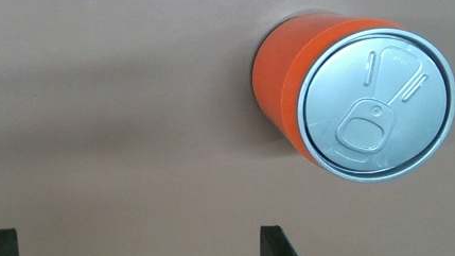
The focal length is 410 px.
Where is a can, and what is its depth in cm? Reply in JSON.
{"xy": [359, 91], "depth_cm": 42.2}
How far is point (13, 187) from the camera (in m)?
0.671
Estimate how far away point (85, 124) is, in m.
0.646
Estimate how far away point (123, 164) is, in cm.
65.8
